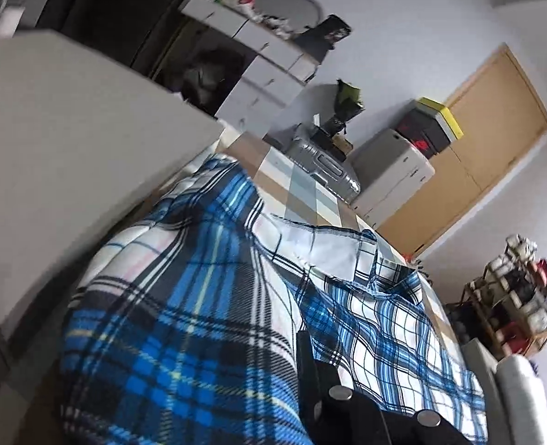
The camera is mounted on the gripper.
real distance point 301,236 to point 323,65 (centimetres) = 174.5
point 189,156 to point 324,316 straight line (centimetres) = 18.0
depth reading for point 404,364 (centimetres) = 24.7
nearest to cam (point 457,330|point 313,312) = point 313,312
depth of point 323,65 (centimetres) = 165.1
Euclidean point 313,312–point 404,364 (centimetres) = 13.4
